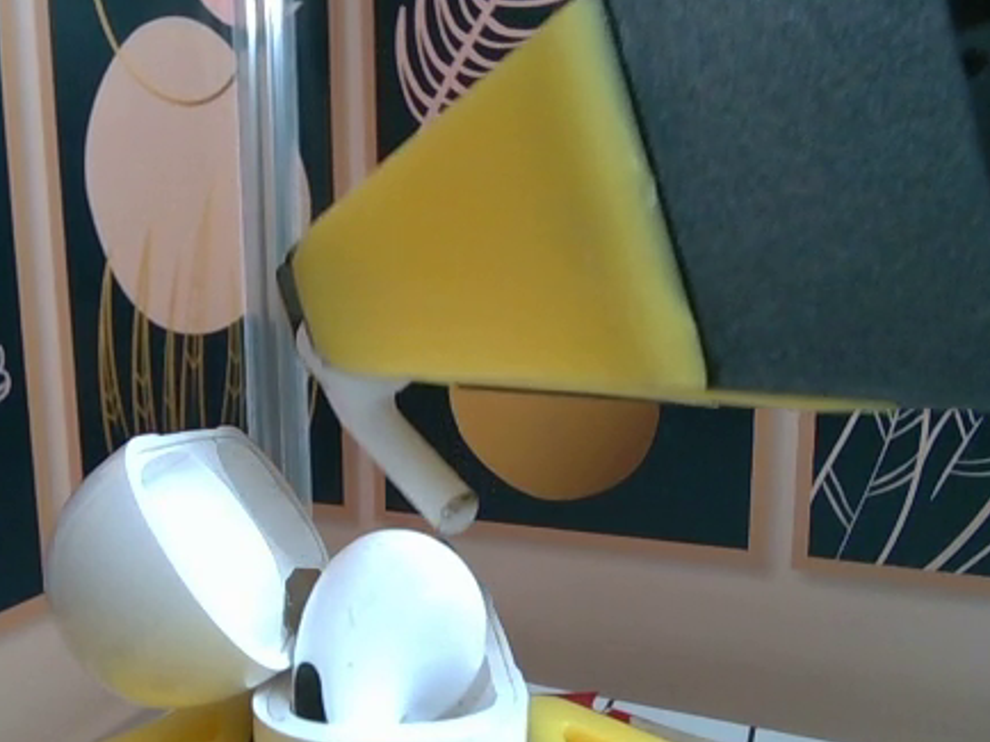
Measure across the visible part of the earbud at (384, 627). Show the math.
True span ~ 1.6 cm
Opposite edges: (299, 627), (484, 627)
Span in the image = 484 - 299 = 185 px
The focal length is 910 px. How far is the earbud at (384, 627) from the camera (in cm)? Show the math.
Distance = focal length * true span / span in the image = 910 * 1.6 / 185 = 7.9 cm
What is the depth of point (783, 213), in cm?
7.7
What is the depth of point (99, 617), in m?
0.072
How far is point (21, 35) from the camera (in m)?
0.574
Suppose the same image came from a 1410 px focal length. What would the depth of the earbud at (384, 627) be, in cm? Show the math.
Distance = focal length * true span / span in the image = 1410 * 1.6 / 185 = 12.2 cm
